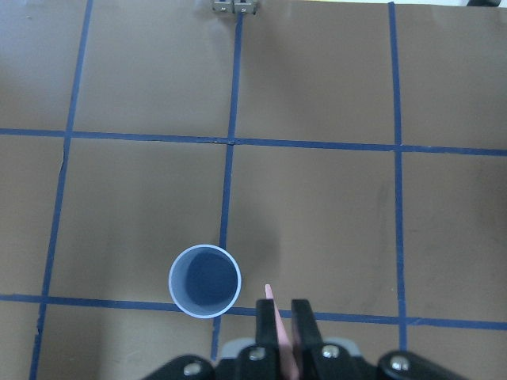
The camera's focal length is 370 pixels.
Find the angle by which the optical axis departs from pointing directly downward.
11°
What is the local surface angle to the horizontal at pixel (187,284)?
84°
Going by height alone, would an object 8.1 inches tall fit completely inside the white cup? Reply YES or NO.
NO
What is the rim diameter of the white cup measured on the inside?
2.9 inches
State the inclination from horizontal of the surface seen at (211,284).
2°
